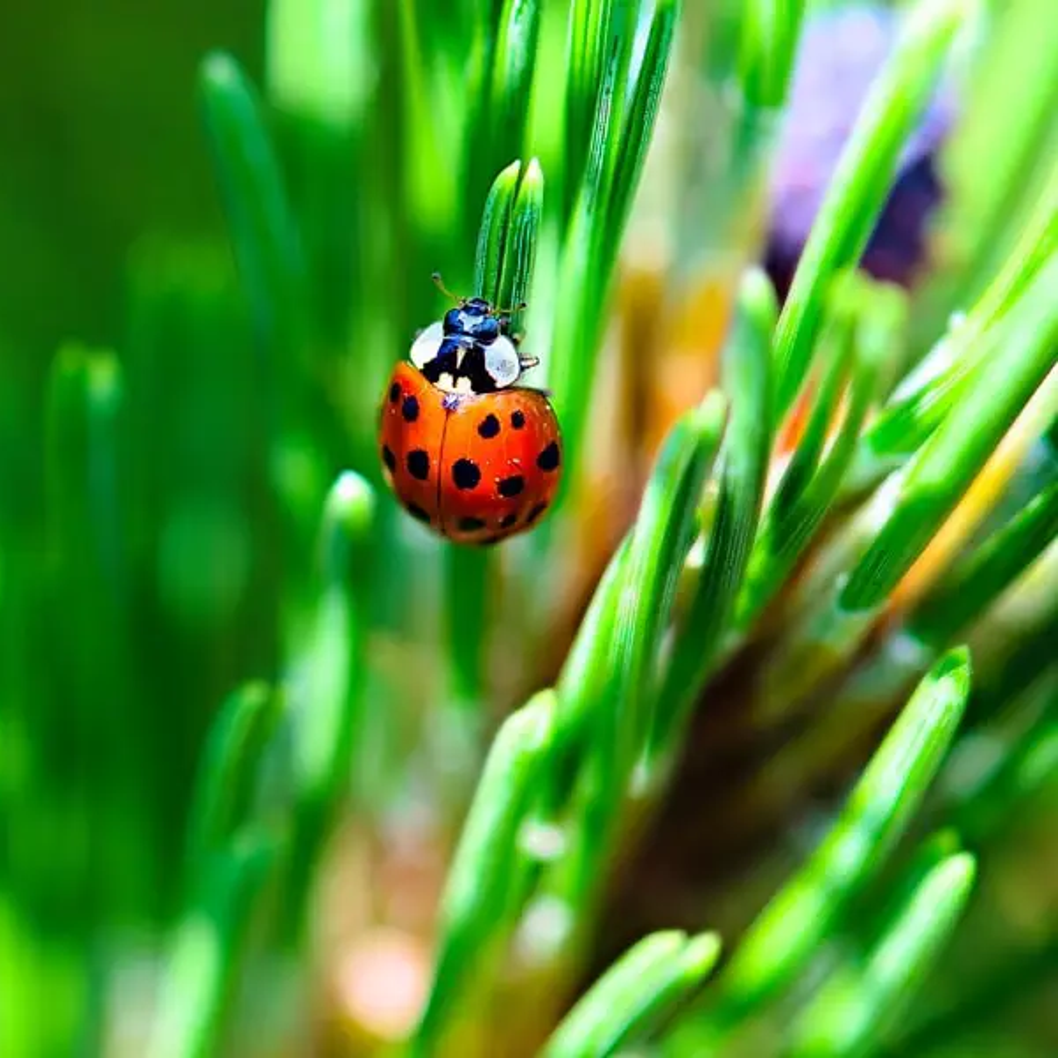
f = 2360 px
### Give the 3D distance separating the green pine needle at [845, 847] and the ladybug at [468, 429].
Around 0.017 metres, point to point.

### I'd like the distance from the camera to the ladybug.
0.068 metres from the camera.

